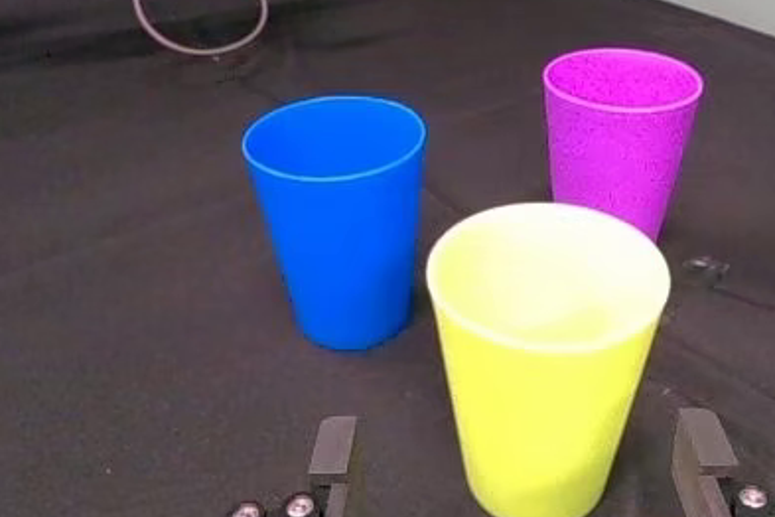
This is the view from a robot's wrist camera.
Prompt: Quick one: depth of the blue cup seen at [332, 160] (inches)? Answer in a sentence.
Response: The blue cup seen at [332, 160] sits 12.1 inches from the camera.

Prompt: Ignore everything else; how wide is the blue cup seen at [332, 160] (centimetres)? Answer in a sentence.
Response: The physical width of the blue cup seen at [332, 160] comes out to 5.3 centimetres.

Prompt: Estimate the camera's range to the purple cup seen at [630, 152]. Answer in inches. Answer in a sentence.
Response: The purple cup seen at [630, 152] appears at a camera distance of 11.7 inches.

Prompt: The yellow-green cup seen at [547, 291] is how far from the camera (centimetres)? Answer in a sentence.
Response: The camera is separated from the yellow-green cup seen at [547, 291] by 23.6 centimetres.

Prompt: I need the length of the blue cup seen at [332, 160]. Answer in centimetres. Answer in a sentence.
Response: A ruler laid along the blue cup seen at [332, 160] would read about 9.4 centimetres.

